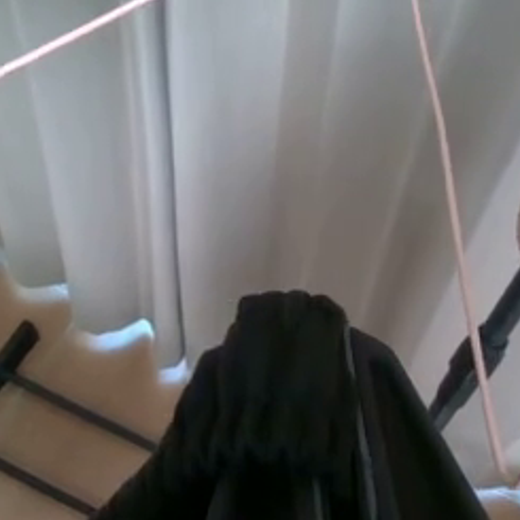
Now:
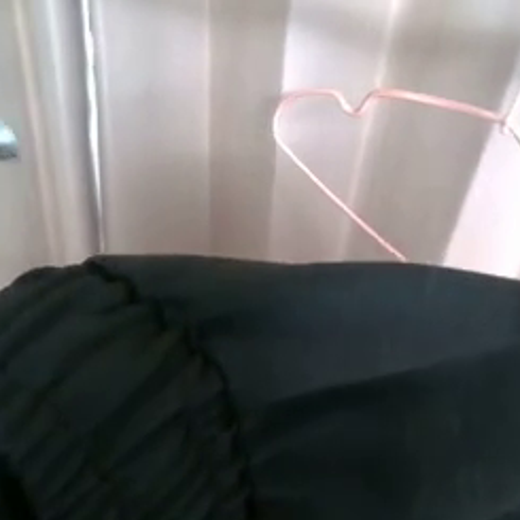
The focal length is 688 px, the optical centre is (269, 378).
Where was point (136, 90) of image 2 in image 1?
out of view
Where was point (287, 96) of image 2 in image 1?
out of view
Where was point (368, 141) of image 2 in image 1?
out of view
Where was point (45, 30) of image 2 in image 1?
out of view
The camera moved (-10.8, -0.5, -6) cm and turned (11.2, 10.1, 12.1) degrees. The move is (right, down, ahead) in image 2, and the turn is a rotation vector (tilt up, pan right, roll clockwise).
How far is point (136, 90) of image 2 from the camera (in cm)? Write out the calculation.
Same point in image 1: out of view, so can't triangulate
Estimated depth ~ 70.8 cm
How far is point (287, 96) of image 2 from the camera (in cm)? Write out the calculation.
Same point in image 1: out of view, so can't triangulate
Estimated depth ~ 69.0 cm
